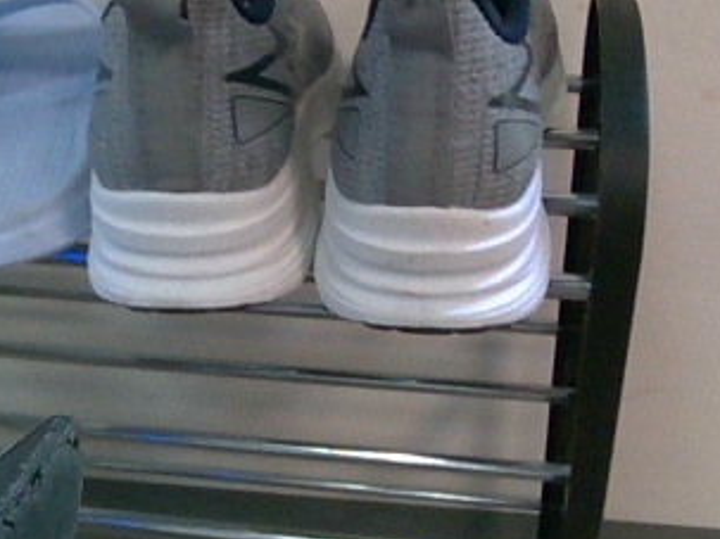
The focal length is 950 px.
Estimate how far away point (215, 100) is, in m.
0.301
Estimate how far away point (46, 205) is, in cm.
34.6
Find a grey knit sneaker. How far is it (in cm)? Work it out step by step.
Location: (436, 231)
Opposite edges: (342, 109), (543, 124)
Size in the image = sqrt((543 - 342)^2 + (124 - 109)^2) = 202 px
Actual size: about 6.5 cm
Depth = focal length * actual size / size in the image = 950 * 6.5 / 202 = 30.6 cm
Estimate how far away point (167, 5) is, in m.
0.286
